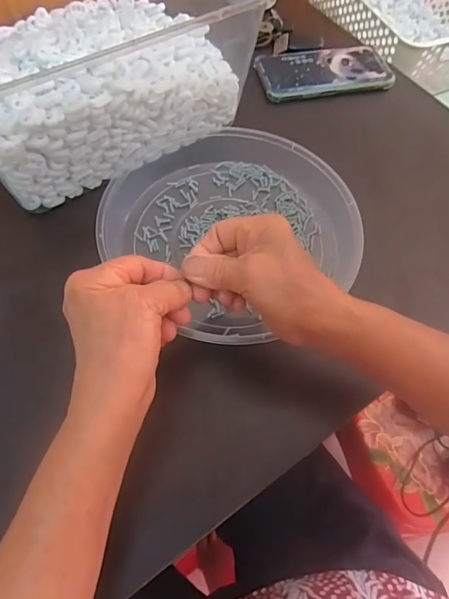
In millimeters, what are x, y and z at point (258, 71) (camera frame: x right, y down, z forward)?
(43, -289, 520)

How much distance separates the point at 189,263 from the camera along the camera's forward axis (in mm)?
285

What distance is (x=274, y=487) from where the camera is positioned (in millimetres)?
451

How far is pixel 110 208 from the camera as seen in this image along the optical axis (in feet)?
1.265

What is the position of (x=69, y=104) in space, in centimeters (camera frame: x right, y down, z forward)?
(-12.5, -15.7, 33.0)

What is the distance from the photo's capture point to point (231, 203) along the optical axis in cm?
42.3

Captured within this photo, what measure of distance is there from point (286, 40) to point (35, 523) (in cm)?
59.7

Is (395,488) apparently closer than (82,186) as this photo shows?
No

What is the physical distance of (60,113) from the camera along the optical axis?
0.331 metres

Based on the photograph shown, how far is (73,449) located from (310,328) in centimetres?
15.2

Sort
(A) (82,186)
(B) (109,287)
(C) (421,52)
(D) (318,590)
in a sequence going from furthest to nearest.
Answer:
1. (C) (421,52)
2. (A) (82,186)
3. (D) (318,590)
4. (B) (109,287)

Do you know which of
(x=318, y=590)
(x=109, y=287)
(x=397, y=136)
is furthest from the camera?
(x=397, y=136)

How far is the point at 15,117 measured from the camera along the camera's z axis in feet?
1.074

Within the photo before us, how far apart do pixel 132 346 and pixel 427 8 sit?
0.840 meters

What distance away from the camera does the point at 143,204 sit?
413 millimetres

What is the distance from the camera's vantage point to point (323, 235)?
1.343ft

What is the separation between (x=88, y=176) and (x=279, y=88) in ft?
0.853

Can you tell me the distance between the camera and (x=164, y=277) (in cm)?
28.9

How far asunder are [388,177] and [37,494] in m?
0.429

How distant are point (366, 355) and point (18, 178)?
1.050ft

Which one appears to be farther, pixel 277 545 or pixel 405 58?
pixel 405 58

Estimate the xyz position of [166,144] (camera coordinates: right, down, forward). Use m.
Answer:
(-0.061, -0.164, 0.433)

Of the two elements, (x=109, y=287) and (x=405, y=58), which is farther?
(x=405, y=58)
